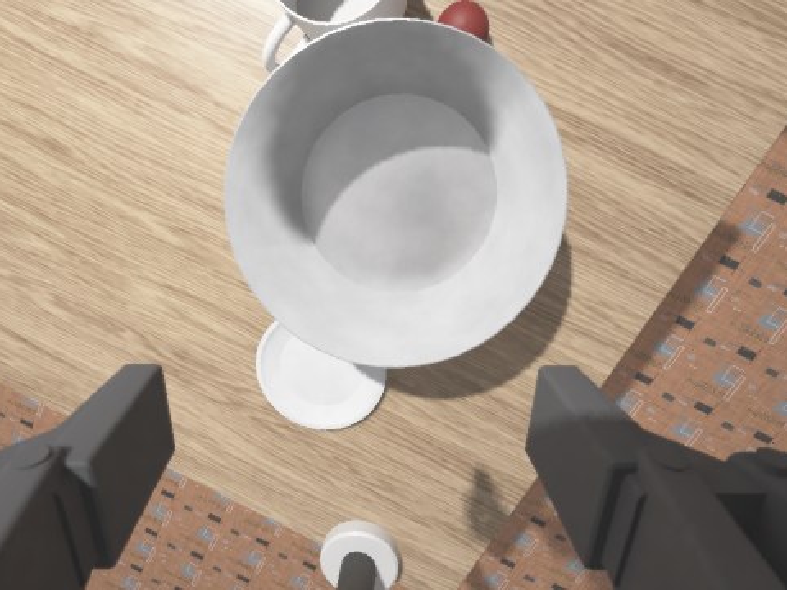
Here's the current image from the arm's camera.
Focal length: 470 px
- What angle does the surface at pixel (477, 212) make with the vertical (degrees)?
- 90°.
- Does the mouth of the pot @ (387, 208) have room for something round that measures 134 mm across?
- Yep.
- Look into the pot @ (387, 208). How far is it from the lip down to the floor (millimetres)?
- 129 mm.
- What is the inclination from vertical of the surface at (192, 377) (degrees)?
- 90°.
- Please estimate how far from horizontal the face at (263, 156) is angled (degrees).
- 80°.
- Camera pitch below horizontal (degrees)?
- 75°.
